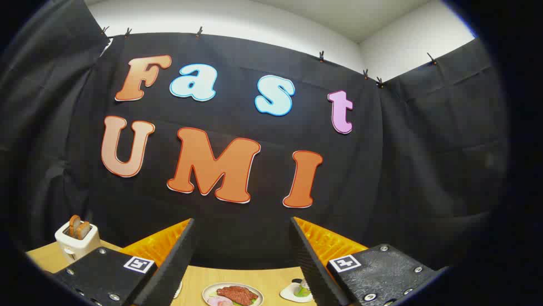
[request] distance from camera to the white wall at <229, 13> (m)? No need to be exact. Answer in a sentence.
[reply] The camera sees the white wall at <229, 13> at a depth of 1.21 m.
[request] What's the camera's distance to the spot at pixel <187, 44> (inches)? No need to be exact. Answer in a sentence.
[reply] Looking through the camera, the spot at pixel <187, 44> is about 30 in away.
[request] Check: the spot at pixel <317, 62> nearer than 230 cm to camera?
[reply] yes
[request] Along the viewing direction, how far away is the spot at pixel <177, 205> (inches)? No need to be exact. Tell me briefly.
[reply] The spot at pixel <177, 205> sits 25 in from the camera.
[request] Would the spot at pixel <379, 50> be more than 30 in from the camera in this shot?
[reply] yes
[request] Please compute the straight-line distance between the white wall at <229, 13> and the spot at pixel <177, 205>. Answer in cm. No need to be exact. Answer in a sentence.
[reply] Measured point to point, the white wall at <229, 13> and the spot at pixel <177, 205> are 187 cm apart.
